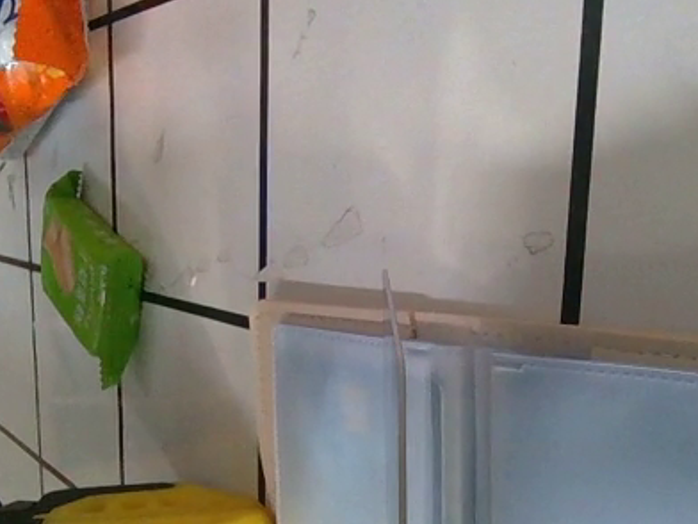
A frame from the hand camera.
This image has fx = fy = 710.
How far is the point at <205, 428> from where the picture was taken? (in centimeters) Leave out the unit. 23.2
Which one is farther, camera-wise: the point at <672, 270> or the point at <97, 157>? point at <97, 157>
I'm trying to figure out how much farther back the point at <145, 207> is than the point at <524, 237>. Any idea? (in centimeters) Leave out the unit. 12.1
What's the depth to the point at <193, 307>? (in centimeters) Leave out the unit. 23.4
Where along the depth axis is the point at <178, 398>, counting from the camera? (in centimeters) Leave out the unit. 24.4
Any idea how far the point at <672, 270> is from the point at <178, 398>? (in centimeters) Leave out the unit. 17.9
